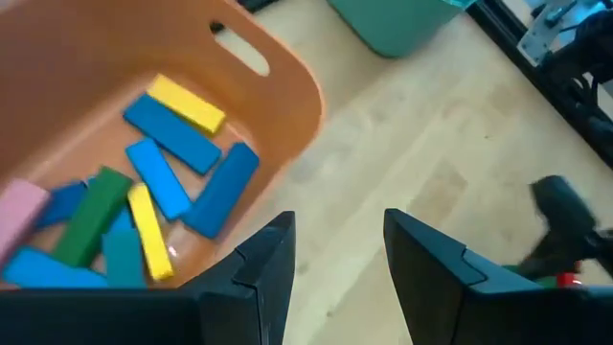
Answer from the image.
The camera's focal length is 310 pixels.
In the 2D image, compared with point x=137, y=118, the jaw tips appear lower.
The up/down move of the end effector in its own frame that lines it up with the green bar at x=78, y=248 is 7.0 cm down.
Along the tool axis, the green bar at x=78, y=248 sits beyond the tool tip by 9.3 cm.
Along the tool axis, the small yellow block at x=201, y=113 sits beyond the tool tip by 20.4 cm.
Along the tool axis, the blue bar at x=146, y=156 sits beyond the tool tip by 16.0 cm.
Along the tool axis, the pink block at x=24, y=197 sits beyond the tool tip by 10.2 cm.
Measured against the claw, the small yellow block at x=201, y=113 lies left.
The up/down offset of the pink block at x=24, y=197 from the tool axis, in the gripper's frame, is 3.4 cm down.
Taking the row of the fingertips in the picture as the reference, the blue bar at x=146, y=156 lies above it.
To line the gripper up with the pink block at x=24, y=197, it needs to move 21.2 cm to the left.
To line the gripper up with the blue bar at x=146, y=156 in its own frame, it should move 15.2 cm to the left and 2.0 cm down.
